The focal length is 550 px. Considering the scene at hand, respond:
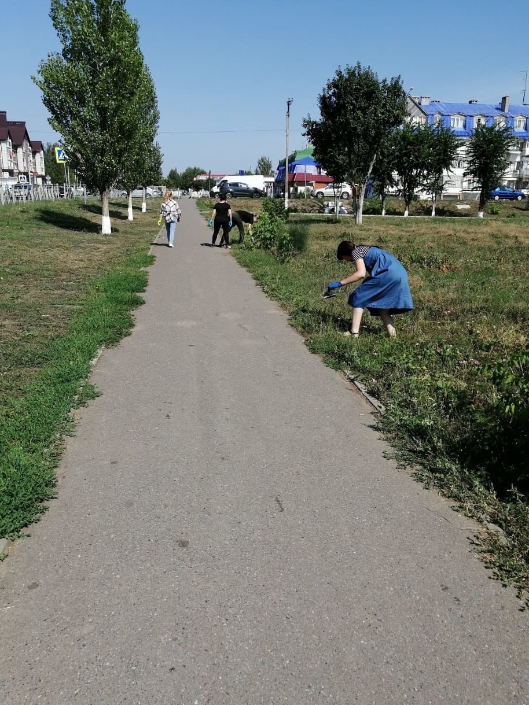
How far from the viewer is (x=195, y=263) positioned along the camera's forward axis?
15.6 metres

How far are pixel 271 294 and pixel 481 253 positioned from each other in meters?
9.69

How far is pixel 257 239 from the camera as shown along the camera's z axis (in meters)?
18.7

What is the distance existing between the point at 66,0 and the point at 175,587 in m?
23.6

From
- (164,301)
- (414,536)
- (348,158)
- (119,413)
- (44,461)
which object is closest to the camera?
(414,536)

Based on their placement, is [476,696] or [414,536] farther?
[414,536]

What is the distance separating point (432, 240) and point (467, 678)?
21.3m

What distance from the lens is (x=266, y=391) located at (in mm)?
5832

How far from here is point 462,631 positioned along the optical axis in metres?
2.61

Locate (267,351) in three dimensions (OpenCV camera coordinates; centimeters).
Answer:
(3, -1, 730)

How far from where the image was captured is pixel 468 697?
88.9 inches

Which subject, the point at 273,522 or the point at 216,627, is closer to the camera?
the point at 216,627

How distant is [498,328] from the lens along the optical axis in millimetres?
8203

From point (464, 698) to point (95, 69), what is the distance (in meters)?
23.3

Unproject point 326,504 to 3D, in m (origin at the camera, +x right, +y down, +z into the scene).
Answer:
(0.41, 1.01, 3.67)

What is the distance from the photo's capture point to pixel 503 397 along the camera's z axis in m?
4.10

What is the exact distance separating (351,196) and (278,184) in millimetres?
16638

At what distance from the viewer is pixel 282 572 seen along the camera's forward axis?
9.74ft

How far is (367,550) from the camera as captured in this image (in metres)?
3.20

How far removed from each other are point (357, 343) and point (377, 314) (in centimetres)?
62

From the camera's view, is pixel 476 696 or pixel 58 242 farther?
pixel 58 242

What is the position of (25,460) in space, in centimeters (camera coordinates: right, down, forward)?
(-165, 75, 380)

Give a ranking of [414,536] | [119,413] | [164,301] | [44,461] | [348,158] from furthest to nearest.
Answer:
[348,158], [164,301], [119,413], [44,461], [414,536]
